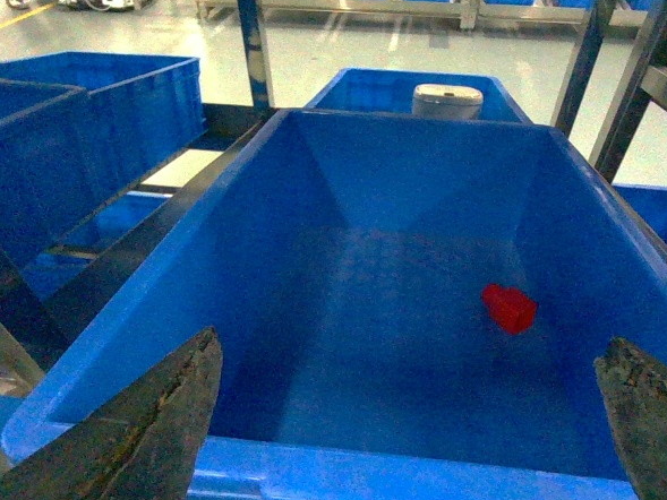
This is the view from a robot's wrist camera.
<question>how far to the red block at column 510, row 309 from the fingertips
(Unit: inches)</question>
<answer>Around 16.2 in, I'd say.</answer>
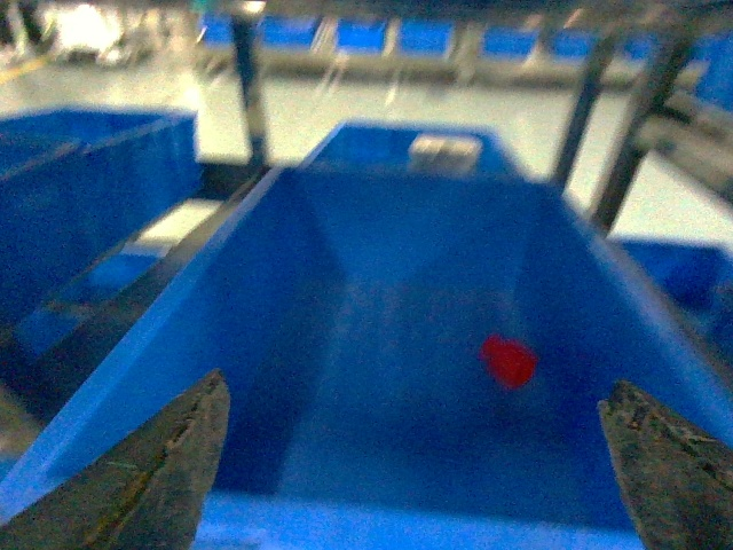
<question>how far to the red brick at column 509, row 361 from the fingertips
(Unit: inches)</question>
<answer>Around 16.5 in, I'd say.</answer>
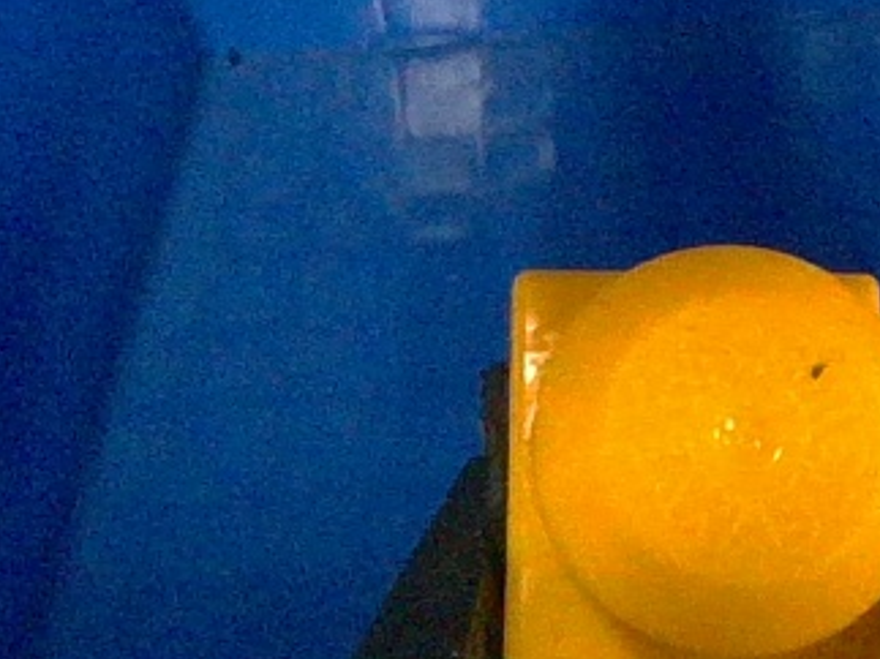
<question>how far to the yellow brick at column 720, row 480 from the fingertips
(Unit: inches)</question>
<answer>Around 1.3 in, I'd say.</answer>
